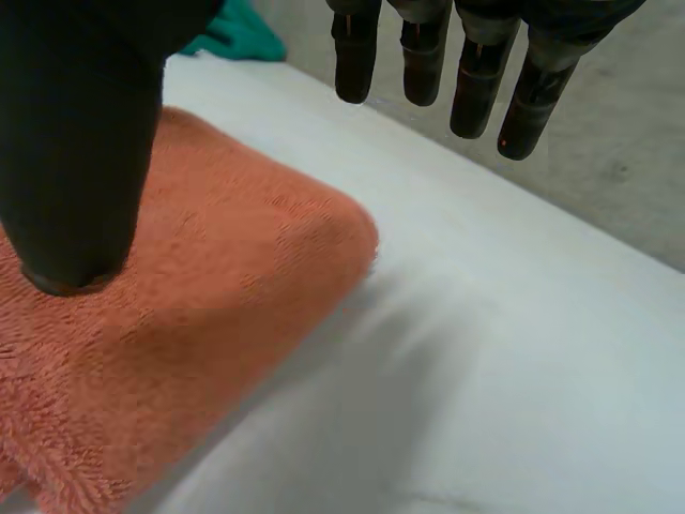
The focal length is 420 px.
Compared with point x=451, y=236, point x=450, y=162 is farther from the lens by 8.3 inches.
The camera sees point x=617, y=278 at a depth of 16.7 inches.
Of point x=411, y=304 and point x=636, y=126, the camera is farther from point x=636, y=126.
